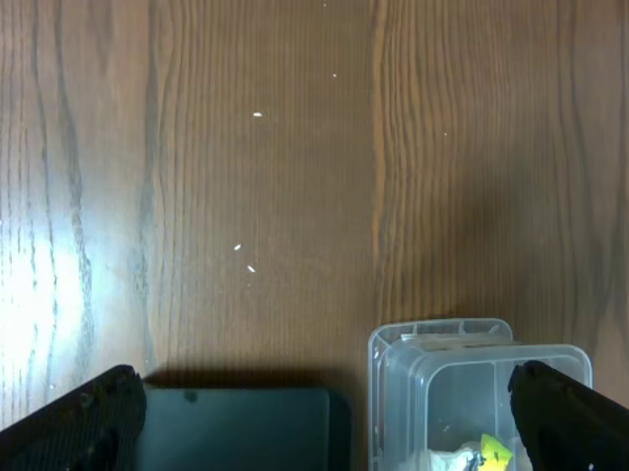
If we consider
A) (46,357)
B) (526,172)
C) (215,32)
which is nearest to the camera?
(46,357)

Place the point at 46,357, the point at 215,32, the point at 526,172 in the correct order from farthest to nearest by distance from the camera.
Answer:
the point at 526,172 → the point at 215,32 → the point at 46,357

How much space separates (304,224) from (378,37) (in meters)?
0.19

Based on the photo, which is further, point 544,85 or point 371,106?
point 544,85

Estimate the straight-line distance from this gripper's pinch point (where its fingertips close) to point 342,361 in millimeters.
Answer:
294

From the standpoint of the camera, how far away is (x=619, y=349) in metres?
0.43

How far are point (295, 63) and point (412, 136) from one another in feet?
0.41

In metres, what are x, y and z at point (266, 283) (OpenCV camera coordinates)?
(-0.041, 0.041, 0.367)

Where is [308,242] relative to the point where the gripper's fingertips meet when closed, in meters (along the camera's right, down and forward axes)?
(-0.006, -0.028, 0.280)

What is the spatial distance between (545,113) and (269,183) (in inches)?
11.52

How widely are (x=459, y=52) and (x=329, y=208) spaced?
0.20 metres

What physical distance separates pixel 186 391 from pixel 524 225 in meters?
0.35

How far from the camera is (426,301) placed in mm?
395

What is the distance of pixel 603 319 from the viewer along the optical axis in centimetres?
43.2

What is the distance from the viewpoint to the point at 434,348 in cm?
33.2

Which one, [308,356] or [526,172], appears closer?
[308,356]

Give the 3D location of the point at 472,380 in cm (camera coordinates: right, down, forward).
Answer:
(14.9, 13.7, 39.7)

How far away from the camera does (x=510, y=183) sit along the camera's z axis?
0.42 m

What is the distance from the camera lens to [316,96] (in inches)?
15.01

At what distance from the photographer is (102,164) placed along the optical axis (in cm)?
34.4

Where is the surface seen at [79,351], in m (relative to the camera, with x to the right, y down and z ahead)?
(-0.185, 0.091, 0.337)

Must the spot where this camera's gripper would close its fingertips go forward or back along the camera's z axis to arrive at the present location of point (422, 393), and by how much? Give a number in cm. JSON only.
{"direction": "forward", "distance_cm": 19.6}

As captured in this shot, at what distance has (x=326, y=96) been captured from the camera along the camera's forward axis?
1.257ft

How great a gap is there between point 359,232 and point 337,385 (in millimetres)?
138

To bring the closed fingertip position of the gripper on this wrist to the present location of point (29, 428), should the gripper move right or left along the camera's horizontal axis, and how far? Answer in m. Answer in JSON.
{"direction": "left", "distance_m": 0.045}

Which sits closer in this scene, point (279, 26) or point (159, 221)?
point (159, 221)

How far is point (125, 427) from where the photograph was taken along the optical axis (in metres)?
0.09
